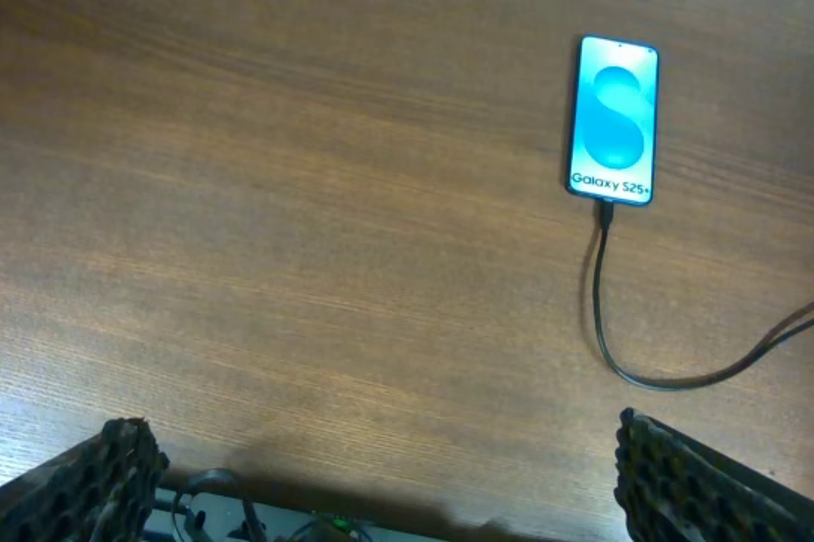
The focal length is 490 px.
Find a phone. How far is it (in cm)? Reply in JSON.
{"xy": [618, 73], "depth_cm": 44.0}
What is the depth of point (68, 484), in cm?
7.0
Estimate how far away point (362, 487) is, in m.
0.356
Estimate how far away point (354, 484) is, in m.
0.356
